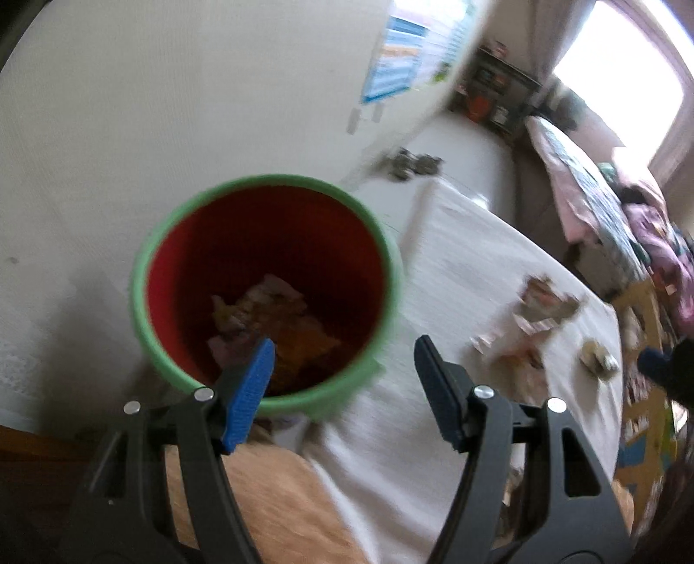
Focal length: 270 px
- Verify: the spot at (x=357, y=445) has smaller depth from the camera than the spot at (x=299, y=244).
- Yes
- Locate the white cloth and estimate the distance from the camera (m).
- (x=456, y=260), 0.31 meters
- Using depth, how far is the spot at (x=264, y=74) from the floor at (x=463, y=155) in m? Roughly is fine. Reply in plain English.
- Close to 1.50 meters.
- checking depth order, the spot at (x=456, y=84) or the spot at (x=499, y=188) nearer the camera? Reply in plain English.
- The spot at (x=499, y=188), I think.
